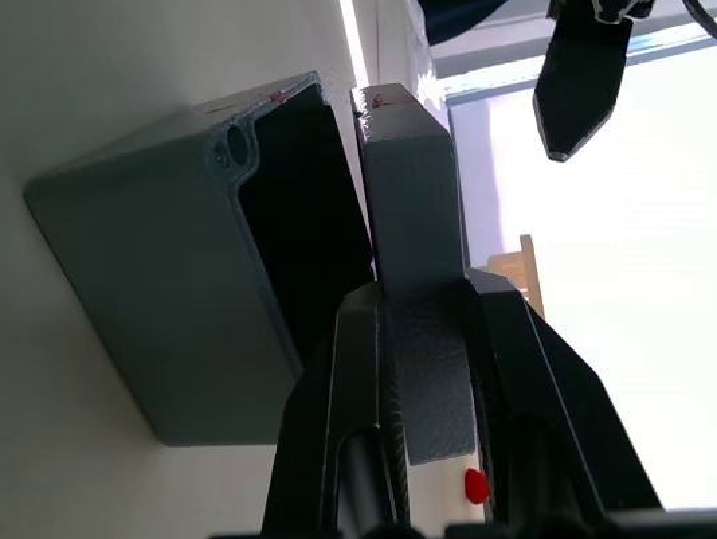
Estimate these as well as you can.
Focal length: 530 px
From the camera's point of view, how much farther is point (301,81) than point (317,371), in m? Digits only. 0.057
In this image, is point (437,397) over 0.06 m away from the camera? yep
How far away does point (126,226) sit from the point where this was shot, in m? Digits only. 0.100
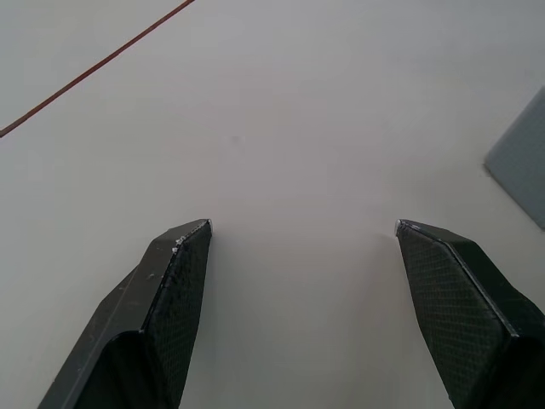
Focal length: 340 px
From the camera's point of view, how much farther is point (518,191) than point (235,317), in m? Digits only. 0.025
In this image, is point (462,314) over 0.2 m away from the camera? nope
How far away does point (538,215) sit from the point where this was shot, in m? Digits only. 0.112
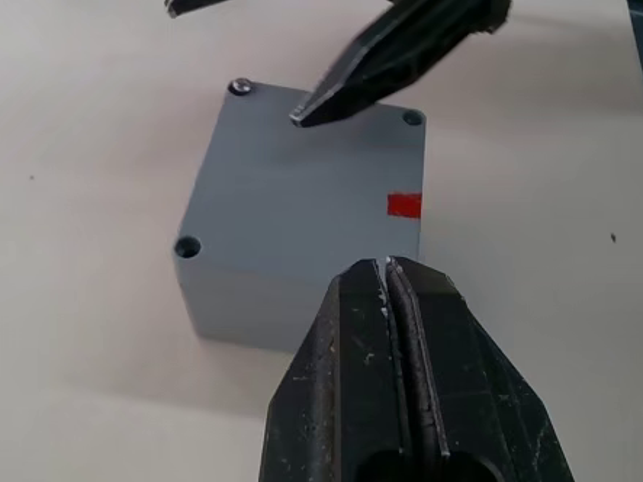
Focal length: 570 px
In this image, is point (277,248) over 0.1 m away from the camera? yep
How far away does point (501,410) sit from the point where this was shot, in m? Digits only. 0.064
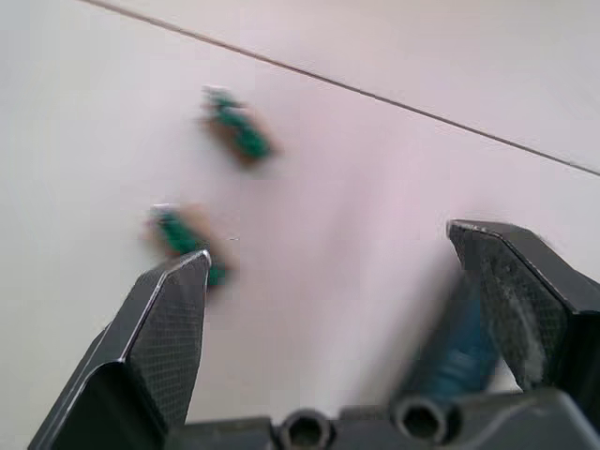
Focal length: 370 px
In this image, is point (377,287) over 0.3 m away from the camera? nope
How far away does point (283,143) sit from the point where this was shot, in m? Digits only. 0.207
